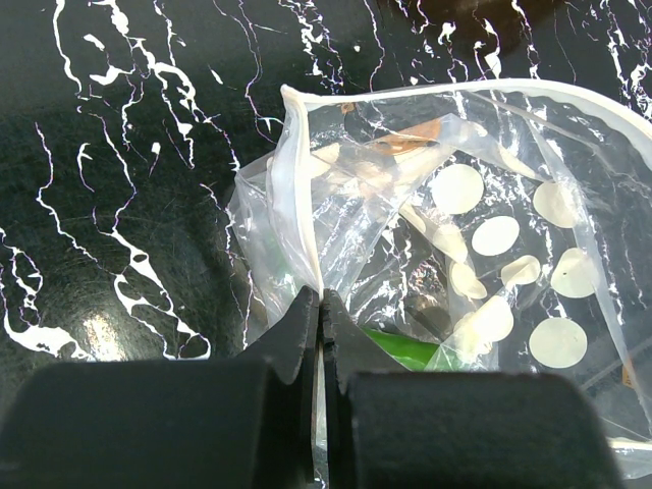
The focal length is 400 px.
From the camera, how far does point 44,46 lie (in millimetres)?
218

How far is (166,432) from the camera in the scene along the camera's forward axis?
31 mm

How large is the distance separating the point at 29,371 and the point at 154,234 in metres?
0.096

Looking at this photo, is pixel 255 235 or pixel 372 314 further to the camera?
pixel 372 314

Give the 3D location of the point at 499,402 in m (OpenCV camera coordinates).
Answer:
(0.015, 0.013, 0.034)

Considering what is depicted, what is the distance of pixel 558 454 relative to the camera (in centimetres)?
3.1

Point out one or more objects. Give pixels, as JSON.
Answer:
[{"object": "bag", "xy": [489, 205]}]

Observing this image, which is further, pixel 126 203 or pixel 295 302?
pixel 126 203

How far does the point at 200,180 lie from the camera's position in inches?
9.54

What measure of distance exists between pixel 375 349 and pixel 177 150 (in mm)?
197

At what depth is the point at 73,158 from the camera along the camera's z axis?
0.220 metres

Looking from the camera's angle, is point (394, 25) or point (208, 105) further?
point (394, 25)

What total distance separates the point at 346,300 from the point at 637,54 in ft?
1.243

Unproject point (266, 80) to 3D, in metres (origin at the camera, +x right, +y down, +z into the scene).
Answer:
(-0.040, -0.109, 0.259)

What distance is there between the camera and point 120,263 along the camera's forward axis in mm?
226

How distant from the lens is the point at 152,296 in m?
0.230

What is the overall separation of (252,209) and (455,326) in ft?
0.554

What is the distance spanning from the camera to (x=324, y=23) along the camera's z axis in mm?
274
